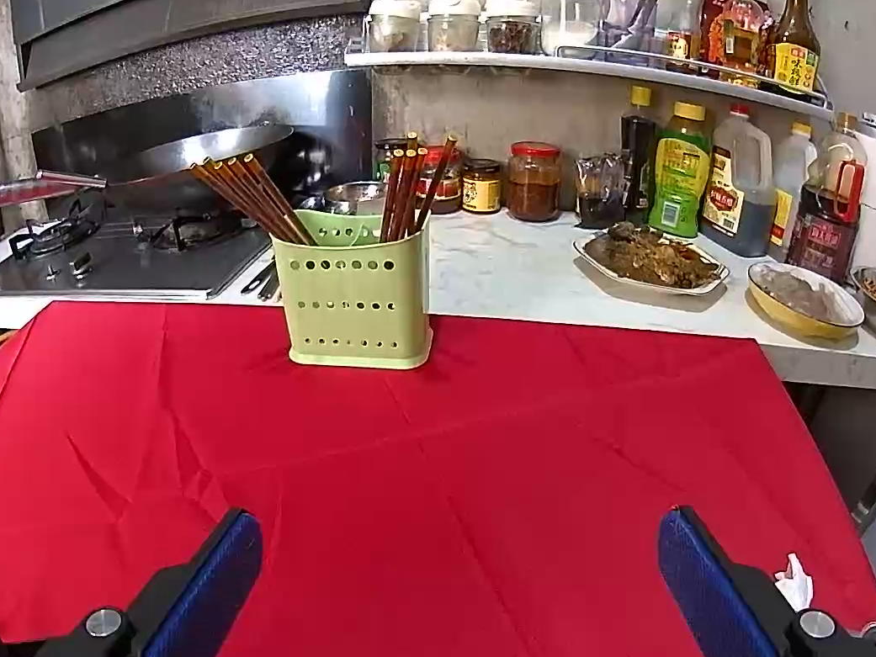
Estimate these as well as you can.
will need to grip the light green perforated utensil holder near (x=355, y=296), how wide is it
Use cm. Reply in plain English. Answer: For the light green perforated utensil holder near (x=355, y=296), the width is 13.8 cm.
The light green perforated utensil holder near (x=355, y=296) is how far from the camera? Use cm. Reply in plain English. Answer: From the lens, the light green perforated utensil holder near (x=355, y=296) is about 46.2 cm away.
